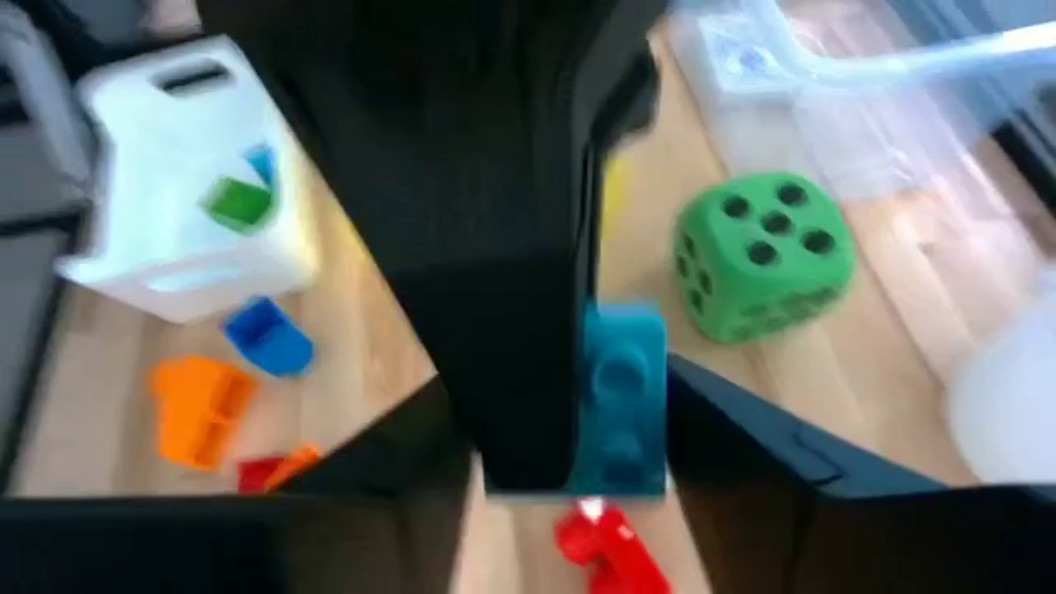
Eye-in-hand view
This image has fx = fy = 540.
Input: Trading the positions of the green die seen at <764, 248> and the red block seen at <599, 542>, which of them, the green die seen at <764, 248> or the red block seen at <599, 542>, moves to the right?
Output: the red block
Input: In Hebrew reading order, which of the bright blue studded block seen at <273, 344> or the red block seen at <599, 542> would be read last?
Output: the bright blue studded block
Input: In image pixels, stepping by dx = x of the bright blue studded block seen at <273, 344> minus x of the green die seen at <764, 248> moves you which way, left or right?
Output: left
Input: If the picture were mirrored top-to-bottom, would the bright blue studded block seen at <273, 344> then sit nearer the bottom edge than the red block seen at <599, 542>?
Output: yes
